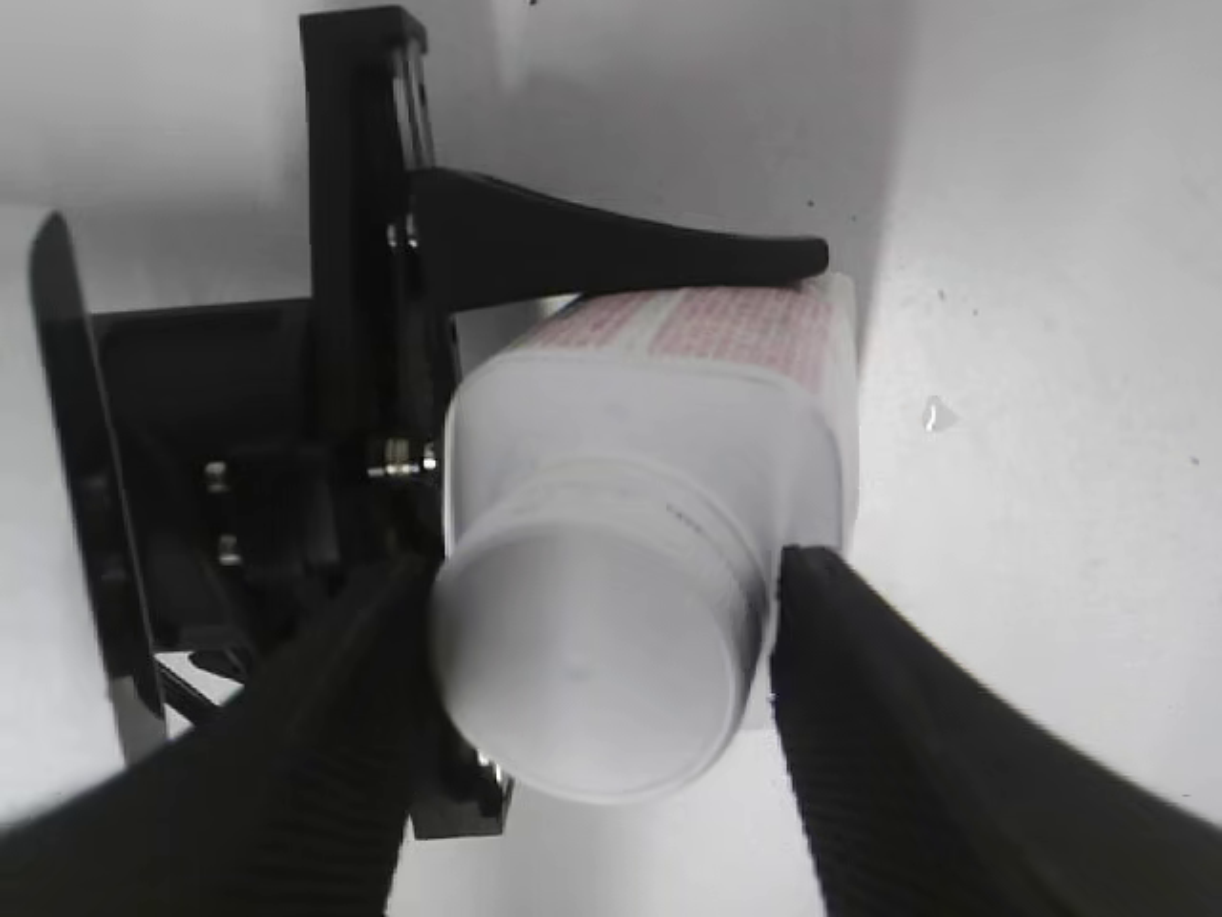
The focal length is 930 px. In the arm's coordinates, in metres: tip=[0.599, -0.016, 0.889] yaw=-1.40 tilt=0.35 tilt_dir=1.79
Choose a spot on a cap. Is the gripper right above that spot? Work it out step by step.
Cap: pixel (594, 660)
Going straight down, the gripper lands at: (606, 619)
Error right in the picture ~ 0.003 m
Error up in the picture ~ 0.008 m (as if seen from straight overhead; perspective puts the point's pixel below the landing spot)
Picture right, in the arm's axes = (cos(yaw), sin(yaw)) = (cos(-1.40), sin(-1.40)) = (0.170, -0.985)
Picture up, in the arm's axes = (-sin(yaw), cos(yaw)) = (0.985, 0.170)
Move = error right * picture right + error up * picture up = 0.003 * (0.170, -0.985) + 0.008 * (0.985, 0.170) = (0.008, -0.002) m
New position = tip + move = (0.599, -0.016) + (0.008, -0.002) = (0.607, -0.018) m
Distance to move = sqrt(0.008**2 + (-0.002)**2) = 0.008 m
Lined up (within 0.02 m)? 0.008 < 0.02, so yes
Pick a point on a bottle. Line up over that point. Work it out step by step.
Bottle: pixel (669, 409)
Going straight down, the gripper lands at: (606, 619)
Error right in the picture ~ 0.003 m
Error up in the picture ~ 0.026 m
Picture right, in the arm's axes = (cos(yaw), sin(yaw)) = (cos(-1.40), sin(-1.40)) = (0.170, -0.985)
Picture up, in the arm's axes = (-sin(yaw), cos(yaw)) = (0.985, 0.170)
Move = error right * picture right + error up * picture up = 0.003 * (0.170, -0.985) + 0.026 * (0.985, 0.170) = (0.026, 0.001) m
New position = tip + move = (0.599, -0.016) + (0.026, 0.001) = (0.625, -0.015) m
Distance to move = sqrt(0.026**2 + 0.001**2) = 0.026 m
Lined up before moving (within 0.02 m)? 0.026 >= 0.02, so no
